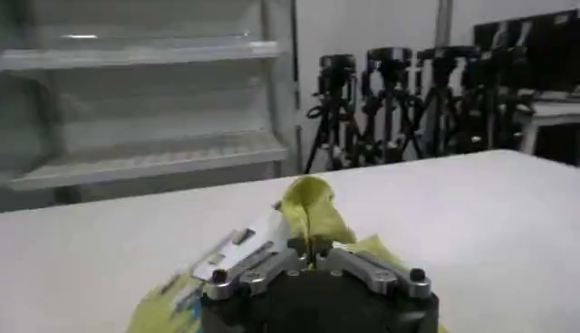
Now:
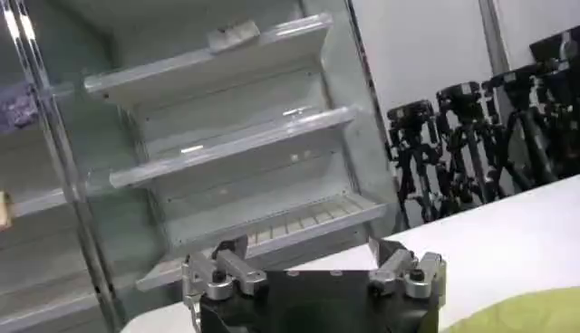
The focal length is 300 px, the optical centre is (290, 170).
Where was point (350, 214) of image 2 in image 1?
[255, 151]
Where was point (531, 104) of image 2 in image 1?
[449, 84]
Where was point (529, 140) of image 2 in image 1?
[438, 118]
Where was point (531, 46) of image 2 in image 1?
[475, 27]
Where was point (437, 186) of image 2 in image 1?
[344, 142]
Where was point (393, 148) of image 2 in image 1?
[319, 96]
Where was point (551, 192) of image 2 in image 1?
[406, 168]
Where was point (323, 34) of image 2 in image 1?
out of view
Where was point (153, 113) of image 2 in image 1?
out of view
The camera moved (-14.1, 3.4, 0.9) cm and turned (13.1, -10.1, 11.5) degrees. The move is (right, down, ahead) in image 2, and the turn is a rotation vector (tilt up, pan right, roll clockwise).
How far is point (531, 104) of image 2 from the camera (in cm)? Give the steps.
Same point in image 1: (449, 84)
Lens distortion: small
Without the rotation = (449, 84) rotated by (-13.1, 10.1, -11.5) degrees = (497, 112)
Disparity in x = 497 − 531 = -34 px
Pixels from centre = 497 − 290 = 207 px
Depth = (focal length × move right − pixels from centre × move ahead) ÷ disparity = (300 × (-14.1) − 207 × 0.9) ÷ (-34) = (-4230 − 186.3) ÷ (-34) = -4416.3 ÷ (-34) = 129.9 cm
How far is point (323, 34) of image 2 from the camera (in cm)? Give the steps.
Same point in image 1: out of view, so can't triangulate
Depth ≈ 114.4 cm
